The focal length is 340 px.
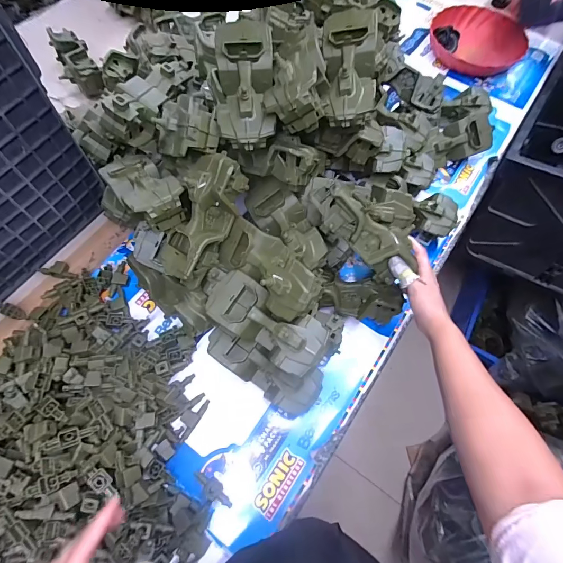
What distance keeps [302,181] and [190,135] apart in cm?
16.6

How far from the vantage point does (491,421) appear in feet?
1.147

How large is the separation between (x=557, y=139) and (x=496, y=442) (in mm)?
972

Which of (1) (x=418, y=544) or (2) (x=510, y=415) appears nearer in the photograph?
(2) (x=510, y=415)

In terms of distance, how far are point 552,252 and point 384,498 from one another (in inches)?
36.05

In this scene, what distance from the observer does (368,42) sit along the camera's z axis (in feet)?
1.574

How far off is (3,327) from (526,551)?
709mm

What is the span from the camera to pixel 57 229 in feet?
1.902

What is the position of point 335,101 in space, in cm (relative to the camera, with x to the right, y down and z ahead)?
(7.5, -24.9, 46.7)

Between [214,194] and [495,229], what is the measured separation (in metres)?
0.720

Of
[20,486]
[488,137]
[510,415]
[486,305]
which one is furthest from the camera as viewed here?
[486,305]

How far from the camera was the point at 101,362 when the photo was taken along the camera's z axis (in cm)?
48.9

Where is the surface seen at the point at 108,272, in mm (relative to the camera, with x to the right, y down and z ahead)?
(-305, -16, 595)

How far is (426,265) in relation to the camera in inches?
19.04

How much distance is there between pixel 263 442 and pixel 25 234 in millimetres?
489

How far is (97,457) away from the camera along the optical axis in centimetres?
42.7

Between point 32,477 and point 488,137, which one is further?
point 488,137

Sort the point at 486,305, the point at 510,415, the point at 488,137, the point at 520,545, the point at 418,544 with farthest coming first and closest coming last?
the point at 486,305, the point at 418,544, the point at 488,137, the point at 510,415, the point at 520,545

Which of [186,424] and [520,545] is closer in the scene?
[520,545]

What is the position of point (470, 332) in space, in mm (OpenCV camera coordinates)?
(635, 170, 1138)

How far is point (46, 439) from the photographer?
43.1 cm

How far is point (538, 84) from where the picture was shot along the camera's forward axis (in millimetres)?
855

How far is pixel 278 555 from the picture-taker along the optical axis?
1.351 ft
